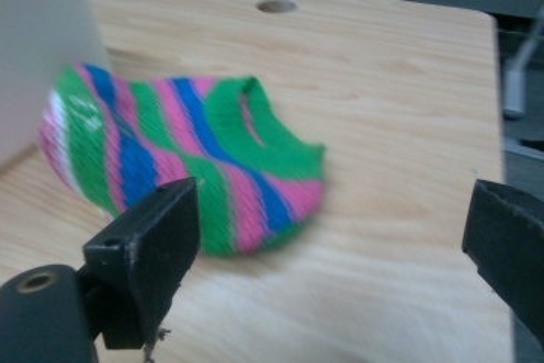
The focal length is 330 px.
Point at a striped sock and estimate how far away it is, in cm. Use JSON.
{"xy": [198, 162], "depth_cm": 15.9}
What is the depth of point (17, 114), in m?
0.195
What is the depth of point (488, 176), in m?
0.203
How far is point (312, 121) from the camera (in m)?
0.238
